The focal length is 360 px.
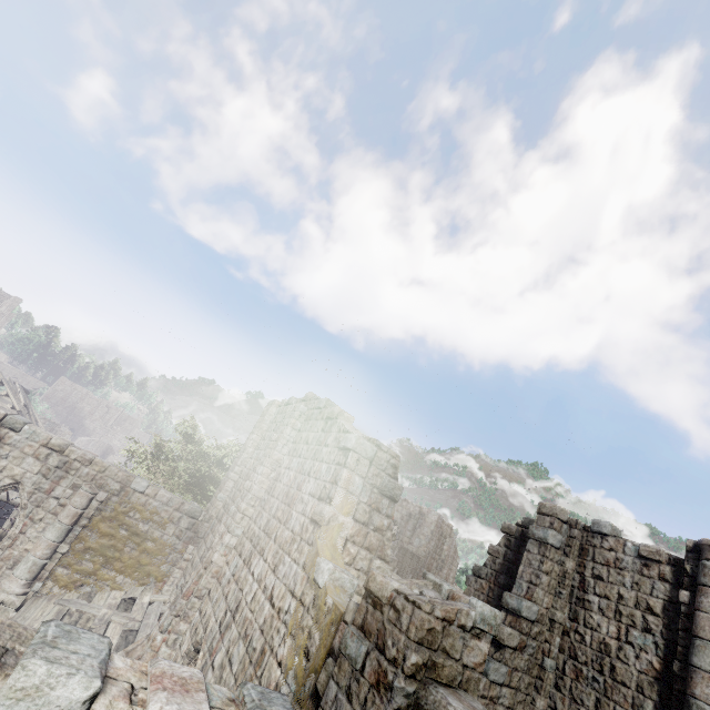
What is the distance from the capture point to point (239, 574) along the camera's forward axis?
402 inches

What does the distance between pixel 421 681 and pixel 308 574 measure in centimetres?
368

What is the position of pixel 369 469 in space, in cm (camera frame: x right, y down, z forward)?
(40, 307, 948)

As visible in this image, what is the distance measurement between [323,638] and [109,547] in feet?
42.7

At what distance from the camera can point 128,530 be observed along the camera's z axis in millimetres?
14750

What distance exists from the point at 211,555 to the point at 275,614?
538 centimetres

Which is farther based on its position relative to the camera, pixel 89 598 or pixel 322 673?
pixel 89 598

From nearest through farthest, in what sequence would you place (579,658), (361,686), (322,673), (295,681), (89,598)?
(361,686)
(322,673)
(295,681)
(579,658)
(89,598)

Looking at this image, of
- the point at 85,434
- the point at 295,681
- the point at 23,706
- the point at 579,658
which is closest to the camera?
the point at 23,706

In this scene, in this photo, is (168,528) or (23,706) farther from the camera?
(168,528)

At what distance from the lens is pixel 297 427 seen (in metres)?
13.6

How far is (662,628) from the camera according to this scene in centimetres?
960

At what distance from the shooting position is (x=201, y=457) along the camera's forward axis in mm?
24109

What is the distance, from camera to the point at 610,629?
1043 cm

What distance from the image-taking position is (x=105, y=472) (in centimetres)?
1475

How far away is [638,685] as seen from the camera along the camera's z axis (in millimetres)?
9352

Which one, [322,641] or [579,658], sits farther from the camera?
[579,658]

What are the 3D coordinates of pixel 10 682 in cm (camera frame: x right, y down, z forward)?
(-276, 262, 284)

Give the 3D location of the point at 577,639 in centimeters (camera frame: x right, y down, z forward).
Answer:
(683, 874, 1091)

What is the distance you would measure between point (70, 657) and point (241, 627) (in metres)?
6.36

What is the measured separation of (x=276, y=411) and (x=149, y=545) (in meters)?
7.68

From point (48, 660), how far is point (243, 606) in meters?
6.92

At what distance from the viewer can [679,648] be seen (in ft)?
29.4
